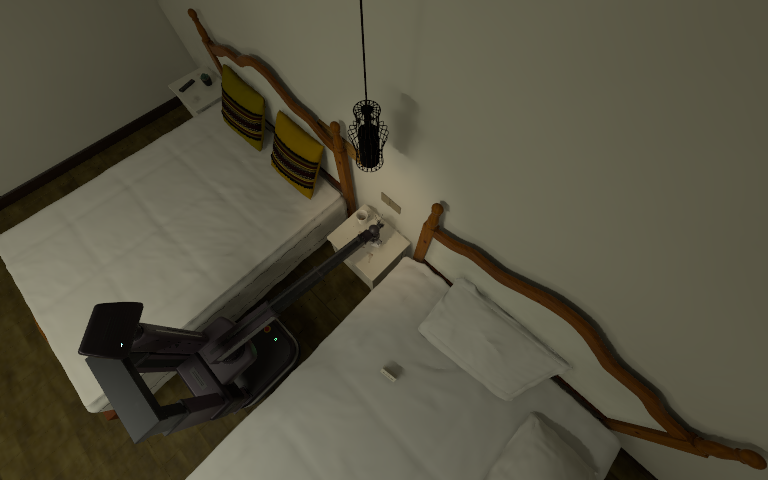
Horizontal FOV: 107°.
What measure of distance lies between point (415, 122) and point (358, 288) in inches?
62.25

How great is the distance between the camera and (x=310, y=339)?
2.257 m

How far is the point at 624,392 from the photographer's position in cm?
131.0

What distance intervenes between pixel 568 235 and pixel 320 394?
150.4 centimetres

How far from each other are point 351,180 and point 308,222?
43.9cm

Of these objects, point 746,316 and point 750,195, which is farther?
point 746,316

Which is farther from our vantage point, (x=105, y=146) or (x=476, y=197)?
(x=105, y=146)

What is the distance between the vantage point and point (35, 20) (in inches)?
83.83

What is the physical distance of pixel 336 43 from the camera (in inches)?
46.23

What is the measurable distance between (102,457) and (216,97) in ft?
9.518

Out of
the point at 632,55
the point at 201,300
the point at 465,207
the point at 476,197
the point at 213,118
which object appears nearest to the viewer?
the point at 632,55

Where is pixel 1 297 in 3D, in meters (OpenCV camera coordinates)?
(-3.165, 0.476, 2.360)

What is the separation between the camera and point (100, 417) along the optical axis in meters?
2.036

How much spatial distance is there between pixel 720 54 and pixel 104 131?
13.826 feet

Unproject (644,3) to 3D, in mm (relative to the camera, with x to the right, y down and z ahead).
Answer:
(459, -417, 503)

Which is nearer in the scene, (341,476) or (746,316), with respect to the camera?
(746,316)

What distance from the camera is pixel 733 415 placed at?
3.315 ft

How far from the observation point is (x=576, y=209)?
2.930 feet

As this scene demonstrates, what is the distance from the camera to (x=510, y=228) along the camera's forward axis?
1186mm

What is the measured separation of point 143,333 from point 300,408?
2.879 feet

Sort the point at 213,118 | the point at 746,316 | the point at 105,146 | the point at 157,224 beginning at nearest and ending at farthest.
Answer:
1. the point at 746,316
2. the point at 157,224
3. the point at 213,118
4. the point at 105,146

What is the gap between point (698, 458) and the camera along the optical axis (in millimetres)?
1352

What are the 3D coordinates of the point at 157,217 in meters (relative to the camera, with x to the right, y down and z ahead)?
(-1.652, -0.164, 2.081)
